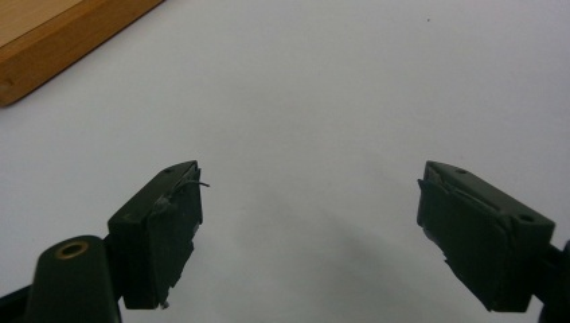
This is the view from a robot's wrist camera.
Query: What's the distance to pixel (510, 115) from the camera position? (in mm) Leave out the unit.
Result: 170
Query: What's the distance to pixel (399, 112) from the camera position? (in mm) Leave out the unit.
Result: 164
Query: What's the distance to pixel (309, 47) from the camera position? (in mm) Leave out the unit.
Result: 185
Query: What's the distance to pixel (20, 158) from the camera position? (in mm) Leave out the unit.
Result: 135
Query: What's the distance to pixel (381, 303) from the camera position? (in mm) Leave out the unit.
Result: 115
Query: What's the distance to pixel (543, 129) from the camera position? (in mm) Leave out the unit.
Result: 166
